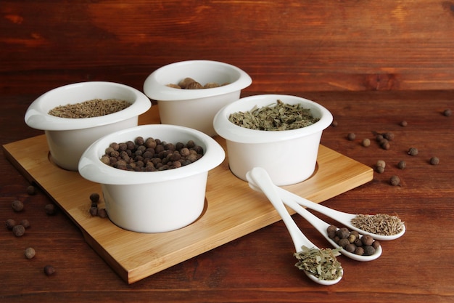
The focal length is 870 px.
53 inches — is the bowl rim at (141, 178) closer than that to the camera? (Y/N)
Y
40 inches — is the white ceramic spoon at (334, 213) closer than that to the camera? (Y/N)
Y
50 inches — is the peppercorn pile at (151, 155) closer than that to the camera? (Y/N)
Y
